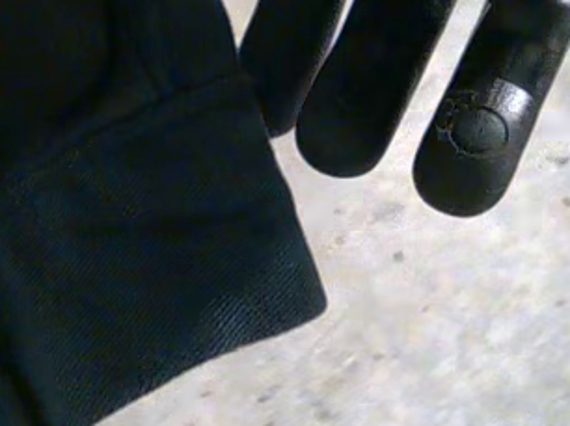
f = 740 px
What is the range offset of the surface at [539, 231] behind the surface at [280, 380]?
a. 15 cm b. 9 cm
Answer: a. 15 cm
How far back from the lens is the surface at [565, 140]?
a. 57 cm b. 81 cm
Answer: b. 81 cm
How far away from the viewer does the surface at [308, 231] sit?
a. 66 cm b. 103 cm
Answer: a. 66 cm
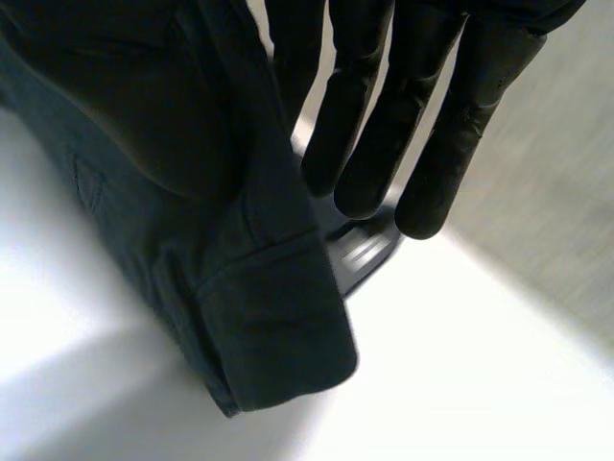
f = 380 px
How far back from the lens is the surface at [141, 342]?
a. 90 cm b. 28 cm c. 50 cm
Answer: b. 28 cm
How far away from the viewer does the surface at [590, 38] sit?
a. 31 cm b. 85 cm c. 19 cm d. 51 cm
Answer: d. 51 cm
